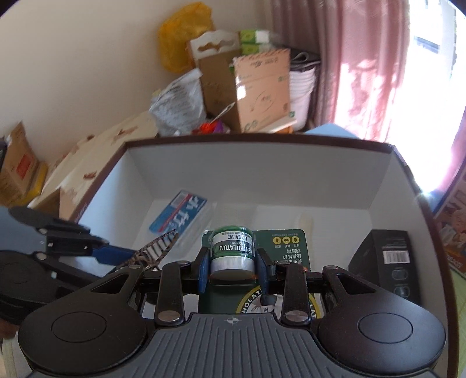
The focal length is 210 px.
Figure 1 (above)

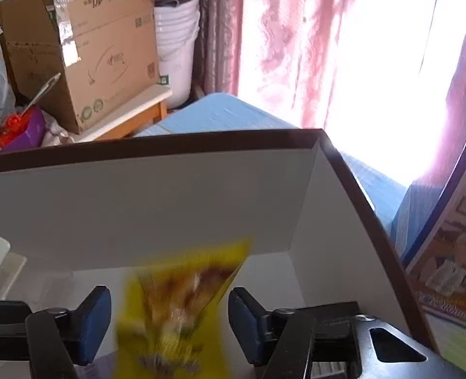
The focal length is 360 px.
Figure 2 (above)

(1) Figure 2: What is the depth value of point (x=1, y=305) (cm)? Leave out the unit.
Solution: 13.3
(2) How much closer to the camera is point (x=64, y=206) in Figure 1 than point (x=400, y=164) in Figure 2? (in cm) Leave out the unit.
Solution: 72.4
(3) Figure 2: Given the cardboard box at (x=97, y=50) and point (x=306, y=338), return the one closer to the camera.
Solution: point (x=306, y=338)
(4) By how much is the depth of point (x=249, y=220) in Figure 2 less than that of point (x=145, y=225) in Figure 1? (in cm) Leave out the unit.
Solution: 5.9
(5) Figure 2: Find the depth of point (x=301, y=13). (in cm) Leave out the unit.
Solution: 118.0
